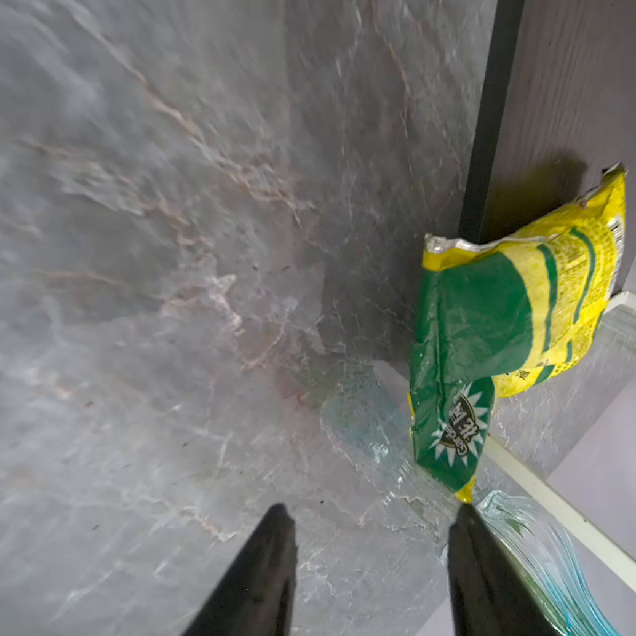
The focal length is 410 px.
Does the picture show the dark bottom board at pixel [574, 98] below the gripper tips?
No.

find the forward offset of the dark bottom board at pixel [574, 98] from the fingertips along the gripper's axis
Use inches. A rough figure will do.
Roughly 5 inches ahead of the tips.

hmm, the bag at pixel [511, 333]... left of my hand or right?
Should be right.

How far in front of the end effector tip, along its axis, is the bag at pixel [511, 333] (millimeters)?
About 65 millimeters, forward only.

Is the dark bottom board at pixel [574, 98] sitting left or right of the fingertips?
right

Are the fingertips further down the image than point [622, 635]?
No.

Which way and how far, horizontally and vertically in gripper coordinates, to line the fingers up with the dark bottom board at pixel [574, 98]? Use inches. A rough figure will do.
You'd move 3 inches right and 3 inches up.

